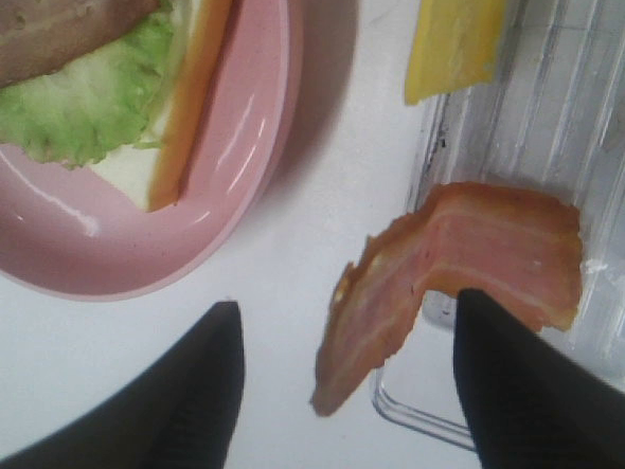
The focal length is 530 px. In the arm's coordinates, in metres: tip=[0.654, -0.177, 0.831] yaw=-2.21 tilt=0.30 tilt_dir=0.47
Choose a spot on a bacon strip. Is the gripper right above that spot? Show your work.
Bacon strip: pixel (504, 241)
Spot straight below the gripper: (340, 333)
Error right in the picture ≈ 0.038 m
Error up in the picture ≈ 0.004 m
Picture right, in the arm's axes = (cos(yaw), sin(yaw)) = (cos(-2.21), sin(-2.21)) = (-0.597, -0.803)
Picture up, in the arm's axes = (-sin(yaw), cos(yaw)) = (0.803, -0.597)
Move = error right × picture right + error up × picture up = 0.038 × (-0.597, -0.803) + 0.004 × (0.803, -0.597) = (-0.019, -0.033) m
Target = tip + move = (0.654, -0.177) + (-0.019, -0.033) = (0.635, -0.210) m
Length of the move = √((-0.019)² + (-0.033)²) = 0.038 m
Lined up (within 0.02 m)? 0.038 ≥ 0.02, so no
